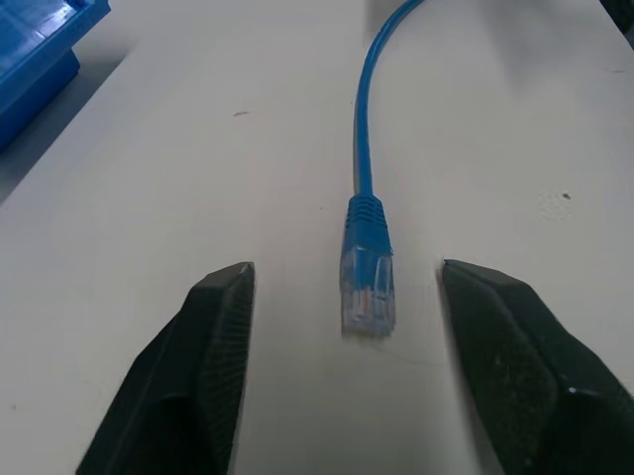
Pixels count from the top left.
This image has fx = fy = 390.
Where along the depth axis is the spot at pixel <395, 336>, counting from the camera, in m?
Approx. 0.095 m
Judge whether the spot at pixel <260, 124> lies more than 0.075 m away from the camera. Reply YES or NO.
YES
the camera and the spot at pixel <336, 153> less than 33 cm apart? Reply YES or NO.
YES
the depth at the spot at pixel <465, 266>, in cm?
Approx. 9.7 cm
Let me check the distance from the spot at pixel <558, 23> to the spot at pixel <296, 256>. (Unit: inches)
Approx. 6.9 in
